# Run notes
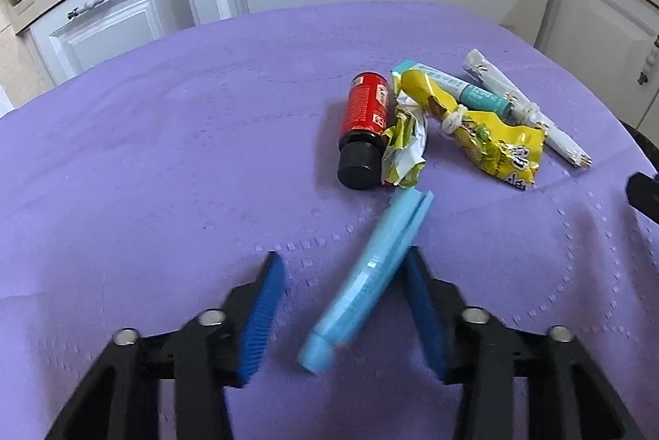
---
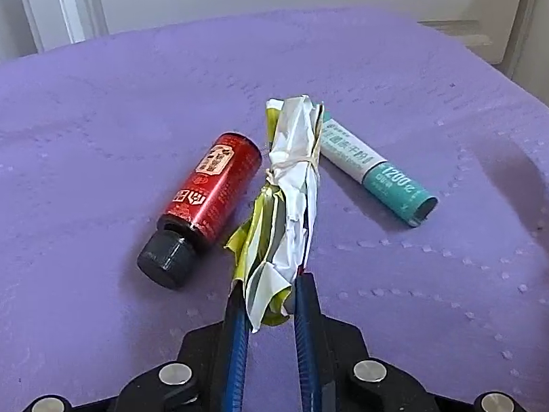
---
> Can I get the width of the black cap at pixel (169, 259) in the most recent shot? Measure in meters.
0.02
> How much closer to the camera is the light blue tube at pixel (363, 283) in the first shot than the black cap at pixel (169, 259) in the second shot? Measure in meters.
0.05
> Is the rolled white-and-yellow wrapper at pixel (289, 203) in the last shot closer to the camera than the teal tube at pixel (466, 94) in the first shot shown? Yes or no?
Yes
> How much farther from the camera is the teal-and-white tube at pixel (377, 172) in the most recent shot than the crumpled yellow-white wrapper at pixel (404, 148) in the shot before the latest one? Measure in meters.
0.05
